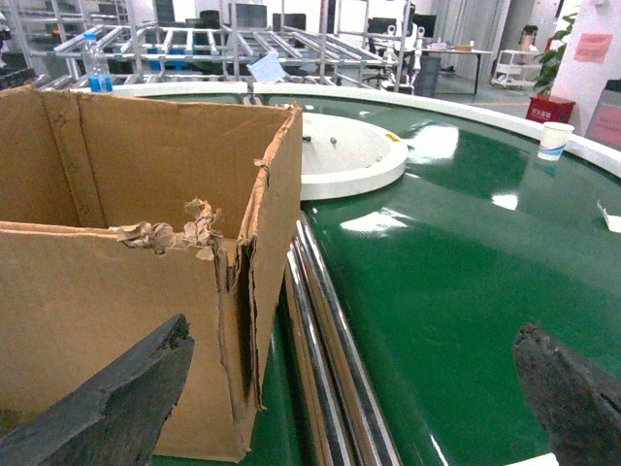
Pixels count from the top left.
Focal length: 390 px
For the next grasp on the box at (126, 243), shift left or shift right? left
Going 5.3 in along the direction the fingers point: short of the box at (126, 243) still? no
